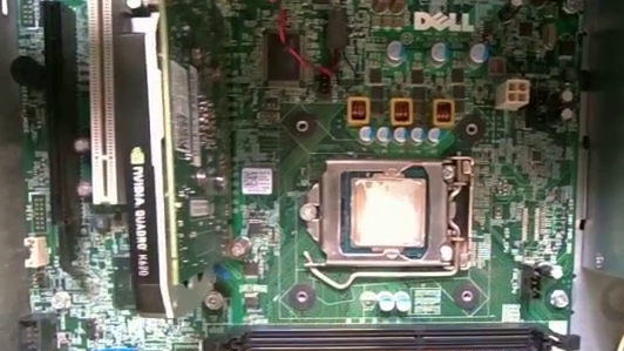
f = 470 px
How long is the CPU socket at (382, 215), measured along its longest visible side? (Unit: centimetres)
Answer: 7.3 centimetres
